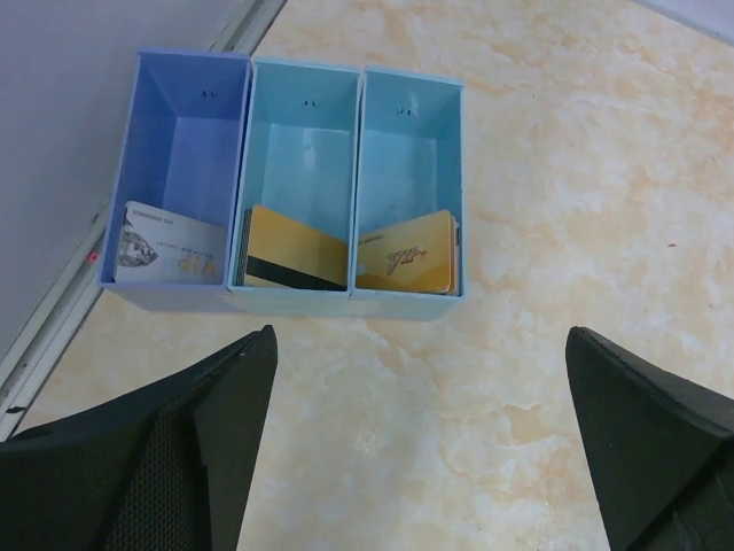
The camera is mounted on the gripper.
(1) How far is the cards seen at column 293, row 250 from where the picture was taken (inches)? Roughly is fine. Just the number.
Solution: 14
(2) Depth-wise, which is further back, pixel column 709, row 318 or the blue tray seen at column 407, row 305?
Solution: pixel column 709, row 318
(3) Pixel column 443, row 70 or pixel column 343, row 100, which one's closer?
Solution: pixel column 343, row 100
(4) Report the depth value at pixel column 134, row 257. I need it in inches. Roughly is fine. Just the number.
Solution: 13
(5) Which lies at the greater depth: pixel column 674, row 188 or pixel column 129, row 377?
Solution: pixel column 674, row 188
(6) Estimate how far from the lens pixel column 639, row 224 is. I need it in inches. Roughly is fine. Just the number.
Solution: 17
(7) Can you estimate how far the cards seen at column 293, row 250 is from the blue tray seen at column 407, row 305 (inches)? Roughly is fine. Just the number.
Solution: 3
